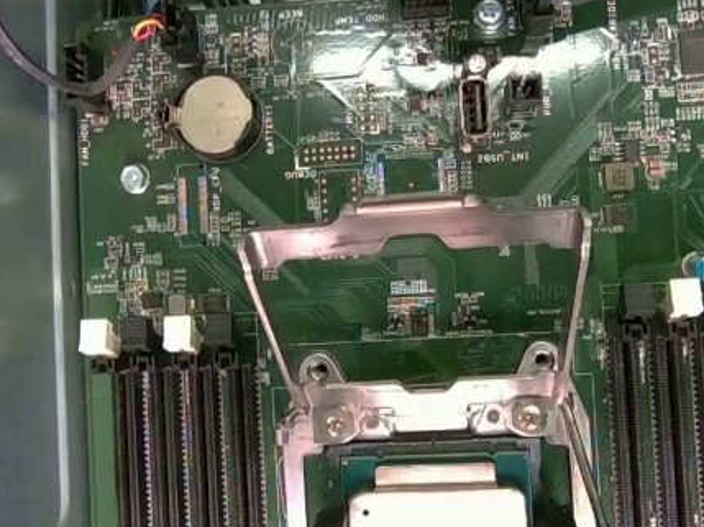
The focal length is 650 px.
Which of the two, the spot at pixel column 622, row 329 or the coin battery at column 215, row 117, is further from the camera?
A) the spot at pixel column 622, row 329
B) the coin battery at column 215, row 117
Answer: B
Please report the distance between the lens and the spot at pixel column 304, row 465.
A) 35 cm
B) 16 cm
Answer: B
How far does the spot at pixel column 304, row 465 sit from the coin battery at column 215, row 117?
A) 14 cm
B) 6 cm
C) 9 cm
Answer: C
Quick one: depth of the spot at pixel column 345, row 371?
A) 16 cm
B) 10 cm
Answer: A
Depth reading at the spot at pixel column 475, row 422?
A) 15 cm
B) 11 cm
Answer: A
What is the distance between the spot at pixel column 475, row 422 and the spot at pixel column 345, row 371, measured point to point?
A) 3 cm
B) 2 cm
C) 7 cm
Answer: A
Need depth of the spot at pixel column 181, row 99 from the camera.
A) 10 cm
B) 17 cm
Answer: B
Please give distance of the spot at pixel column 537, row 274 from the spot at pixel column 181, row 99.
A) 5 cm
B) 10 cm
C) 3 cm
Answer: B
